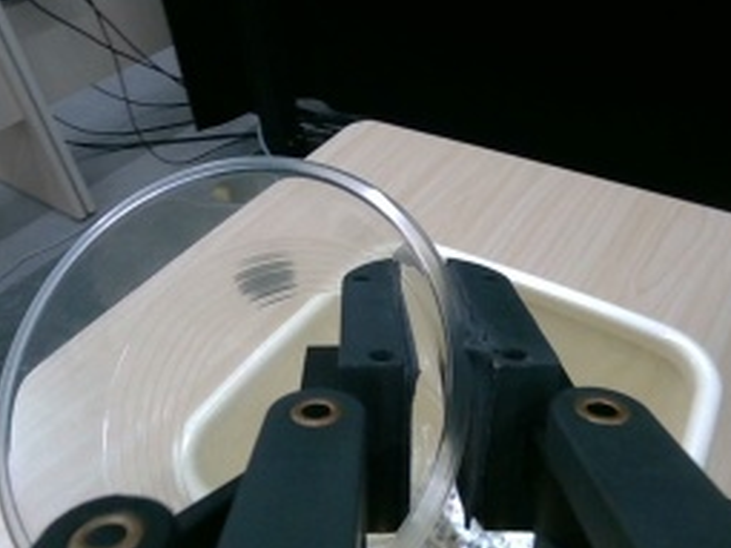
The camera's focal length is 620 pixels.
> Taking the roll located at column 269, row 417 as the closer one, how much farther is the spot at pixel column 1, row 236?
No roll in view, so I can't say.
> Say how much deeper the spot at pixel column 144, row 1 sits than the spot at pixel column 692, row 365.
146.8 centimetres
